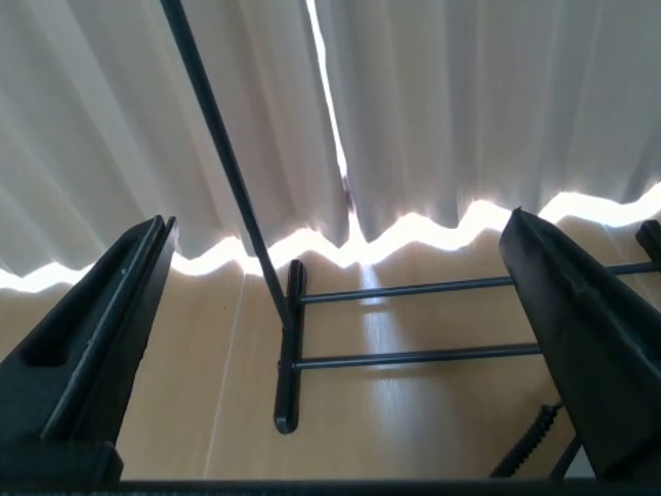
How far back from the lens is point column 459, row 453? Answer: 0.690 metres
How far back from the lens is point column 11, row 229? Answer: 1.030 metres
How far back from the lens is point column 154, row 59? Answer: 0.764 metres
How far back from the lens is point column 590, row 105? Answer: 0.823 metres
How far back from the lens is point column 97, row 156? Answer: 0.904 metres
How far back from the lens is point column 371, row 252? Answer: 1.010 metres
